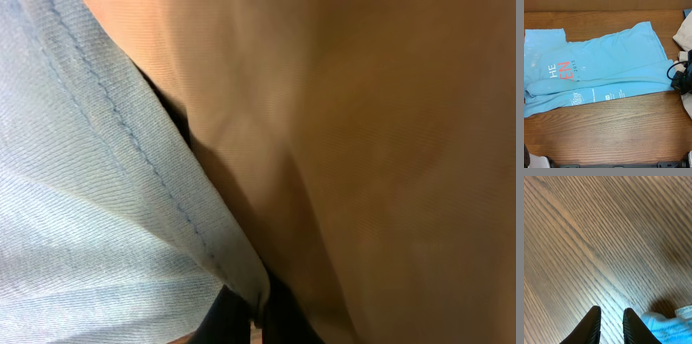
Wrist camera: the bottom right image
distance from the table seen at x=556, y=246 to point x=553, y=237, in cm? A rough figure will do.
They're about 1 centimetre apart.
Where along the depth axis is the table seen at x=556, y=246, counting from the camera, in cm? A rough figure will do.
Looks like 20 centimetres.
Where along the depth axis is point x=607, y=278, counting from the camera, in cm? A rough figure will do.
17 centimetres or so.
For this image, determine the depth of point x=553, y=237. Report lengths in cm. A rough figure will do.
20 centimetres from the camera.
